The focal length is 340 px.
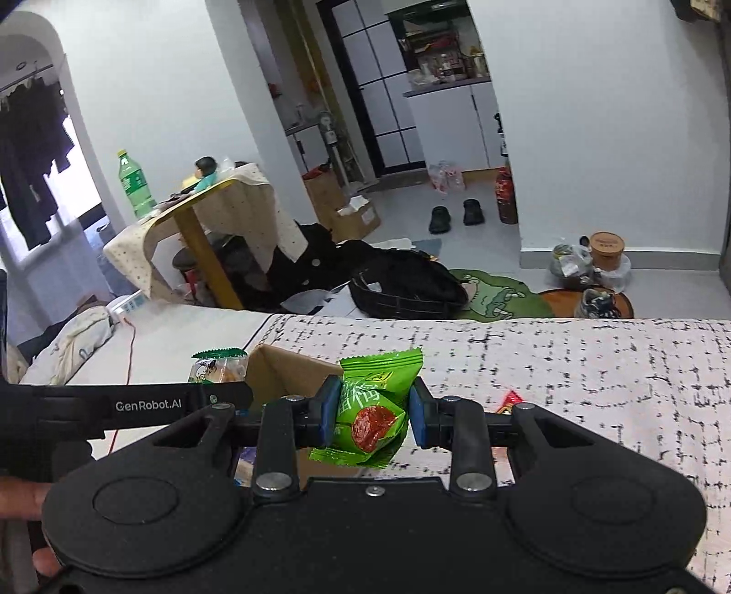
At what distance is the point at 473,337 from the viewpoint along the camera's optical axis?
0.413m

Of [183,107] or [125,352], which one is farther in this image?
[183,107]

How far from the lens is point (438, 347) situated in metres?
0.425

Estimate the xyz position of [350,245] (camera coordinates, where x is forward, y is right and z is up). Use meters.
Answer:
(1.677, -0.121, 0.280)

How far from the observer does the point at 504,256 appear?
4.705ft

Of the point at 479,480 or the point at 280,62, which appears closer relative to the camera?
the point at 479,480

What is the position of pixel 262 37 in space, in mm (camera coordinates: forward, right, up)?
(2282, -1025, 2405)

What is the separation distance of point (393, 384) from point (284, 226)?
3.544 feet

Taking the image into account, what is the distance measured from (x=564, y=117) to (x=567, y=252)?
1.594 ft

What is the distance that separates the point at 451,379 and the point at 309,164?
2.705 meters

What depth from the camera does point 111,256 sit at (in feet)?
2.482

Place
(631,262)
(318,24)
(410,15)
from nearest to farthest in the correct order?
(631,262), (410,15), (318,24)

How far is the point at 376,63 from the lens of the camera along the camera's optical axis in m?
2.556

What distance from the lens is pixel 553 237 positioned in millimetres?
1209

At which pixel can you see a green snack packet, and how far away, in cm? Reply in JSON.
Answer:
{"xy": [371, 405], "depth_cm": 12.3}

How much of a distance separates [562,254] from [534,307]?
0.715 feet

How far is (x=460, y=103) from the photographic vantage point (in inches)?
81.48

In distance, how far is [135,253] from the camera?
719mm
